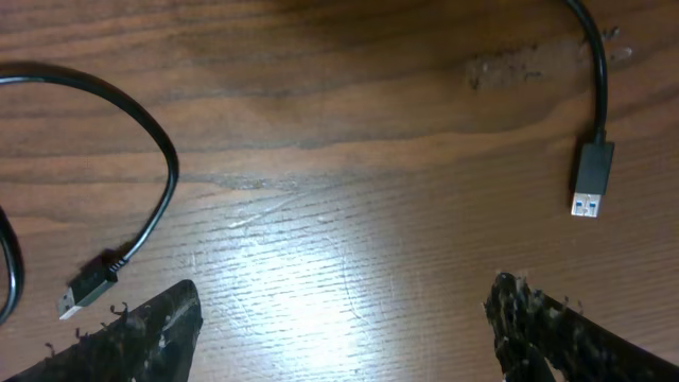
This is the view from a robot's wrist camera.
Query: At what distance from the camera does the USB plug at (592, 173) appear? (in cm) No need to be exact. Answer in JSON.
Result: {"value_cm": 17}
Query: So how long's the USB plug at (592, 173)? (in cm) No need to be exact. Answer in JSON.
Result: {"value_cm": 4}
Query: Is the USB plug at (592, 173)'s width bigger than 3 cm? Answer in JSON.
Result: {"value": false}
